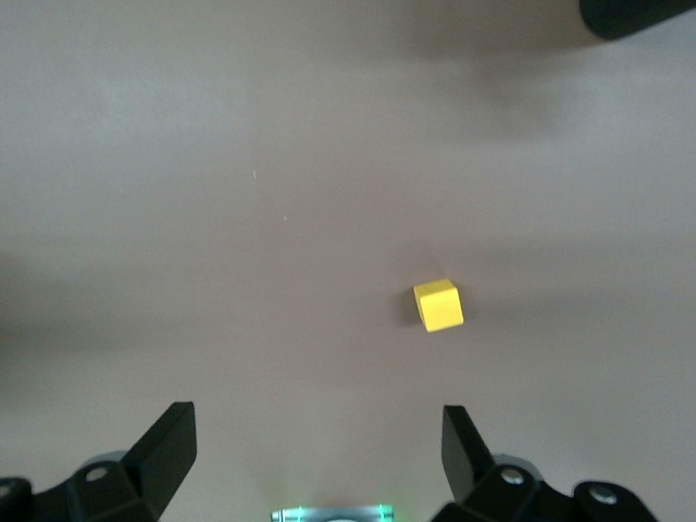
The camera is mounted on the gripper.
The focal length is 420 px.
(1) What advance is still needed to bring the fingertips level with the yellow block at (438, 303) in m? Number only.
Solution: 0.368
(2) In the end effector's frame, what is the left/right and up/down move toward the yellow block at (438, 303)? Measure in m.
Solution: right: 0.126, down: 0.036
